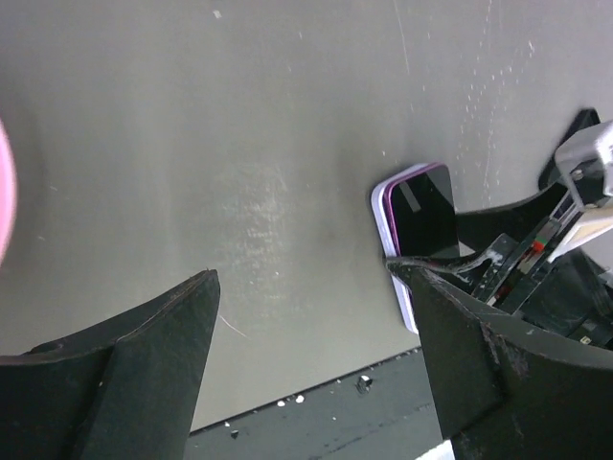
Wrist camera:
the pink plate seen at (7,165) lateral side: left
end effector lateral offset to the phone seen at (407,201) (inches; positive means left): -3.1
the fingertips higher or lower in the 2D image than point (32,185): lower
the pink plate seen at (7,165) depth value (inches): 6.9
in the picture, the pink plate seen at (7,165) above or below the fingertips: above
